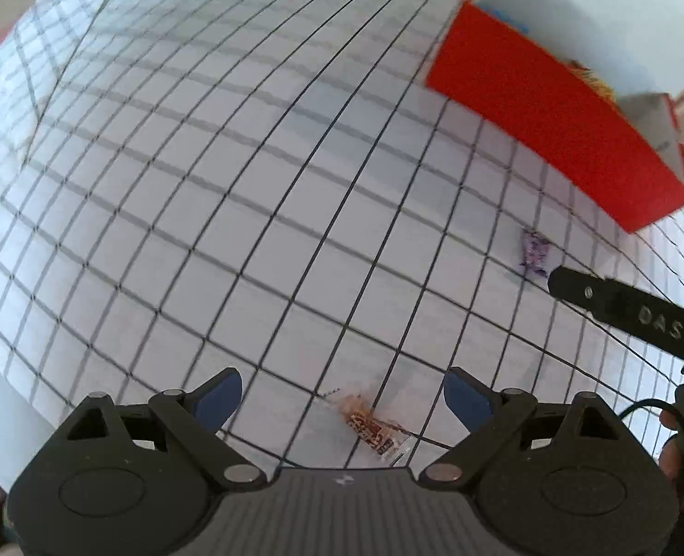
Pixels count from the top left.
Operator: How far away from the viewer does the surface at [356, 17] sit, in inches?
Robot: 12.2in.
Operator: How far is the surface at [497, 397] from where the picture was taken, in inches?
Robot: Depth: 3.7in.
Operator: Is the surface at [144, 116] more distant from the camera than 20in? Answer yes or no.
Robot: No.
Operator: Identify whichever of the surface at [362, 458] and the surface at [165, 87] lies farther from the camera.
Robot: The surface at [165, 87] is further away.
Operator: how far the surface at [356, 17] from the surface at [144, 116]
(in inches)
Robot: Best guess: 10.0in.
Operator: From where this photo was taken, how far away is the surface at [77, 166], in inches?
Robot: The depth is 8.7in.
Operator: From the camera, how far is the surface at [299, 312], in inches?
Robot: The depth is 8.6in.
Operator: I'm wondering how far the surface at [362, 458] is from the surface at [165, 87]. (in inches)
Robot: My estimate is 13.7in.
